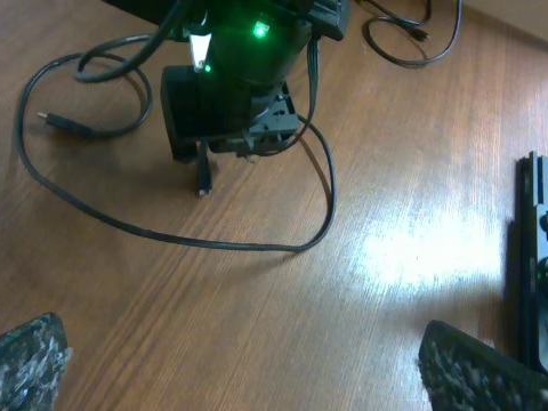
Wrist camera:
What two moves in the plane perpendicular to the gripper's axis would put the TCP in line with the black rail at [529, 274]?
30.2 cm to the right and 17.0 cm down

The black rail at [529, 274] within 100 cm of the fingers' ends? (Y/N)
Y

